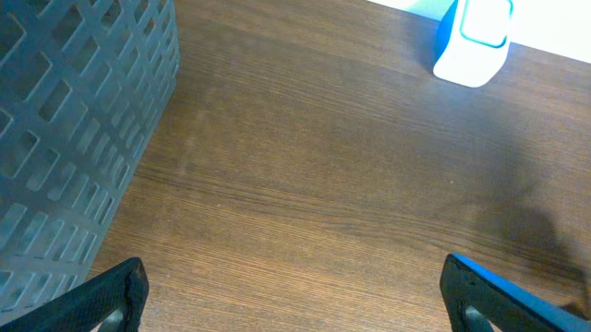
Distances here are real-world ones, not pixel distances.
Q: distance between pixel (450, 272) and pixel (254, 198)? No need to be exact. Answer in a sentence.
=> The vector from pixel (450, 272) to pixel (254, 198) has a length of 30 centimetres.
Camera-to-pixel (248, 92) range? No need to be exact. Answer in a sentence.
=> From the viewpoint of this photo, pixel (248, 92) is 43 centimetres away.
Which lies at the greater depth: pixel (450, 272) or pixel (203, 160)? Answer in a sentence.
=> Checking pixel (450, 272) against pixel (203, 160), the farther from the camera turns out to be pixel (203, 160).
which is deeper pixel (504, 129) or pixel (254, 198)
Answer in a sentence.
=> Of pixel (504, 129) and pixel (254, 198), the one with the larger depth is pixel (504, 129).
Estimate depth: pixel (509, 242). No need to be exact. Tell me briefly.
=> The depth of pixel (509, 242) is 40 centimetres.
